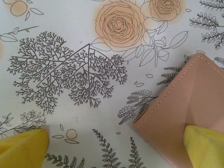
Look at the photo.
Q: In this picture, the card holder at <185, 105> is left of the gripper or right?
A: I'd say right.
